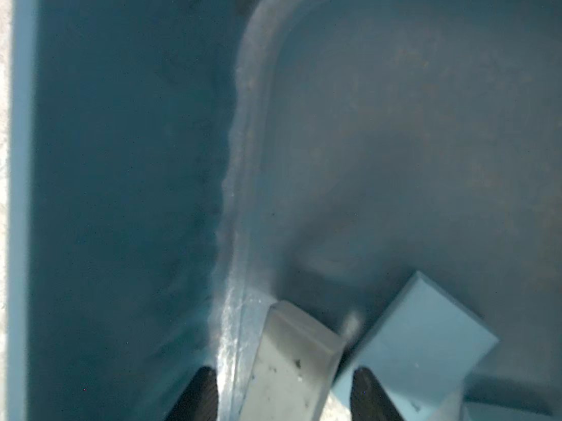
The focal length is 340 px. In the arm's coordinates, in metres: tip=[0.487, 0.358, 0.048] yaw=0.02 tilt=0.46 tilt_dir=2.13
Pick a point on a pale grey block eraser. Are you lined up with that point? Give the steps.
Pale grey block eraser: pixel (291, 383)
Where the gripper would land: (297, 365)
Offset right in the image ~ -0.002 m
Offset up in the image ~ -0.006 m
Image right, in the arm's axes = (cos(yaw), sin(yaw)) = (cos(0.02), sin(0.02)) = (1.000, 0.020)
Image up, in the arm's axes = (-sin(yaw), cos(yaw)) = (-0.020, 1.000)
Move = offset right * image right + offset up * image up = -0.002 * (1.000, 0.020) + (-0.006) * (-0.020, 1.000) = (-0.002, -0.006) m
Target = tip + move = (0.487, 0.358) + (-0.002, -0.006) = (0.485, 0.352) m
Distance to move = sqrt((-0.002)**2 + (-0.006)**2) = 0.006 m
Lined up (within 0.02 m)? 0.006 < 0.02, so yes
